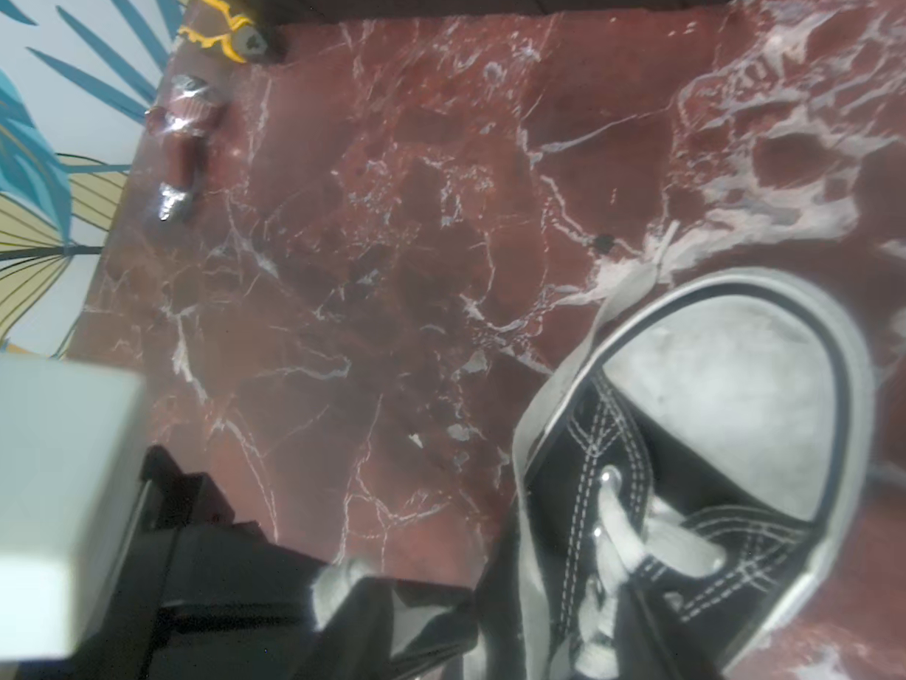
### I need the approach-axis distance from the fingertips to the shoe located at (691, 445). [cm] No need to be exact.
5 centimetres along the approach axis.

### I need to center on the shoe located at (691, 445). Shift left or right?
Should be right.

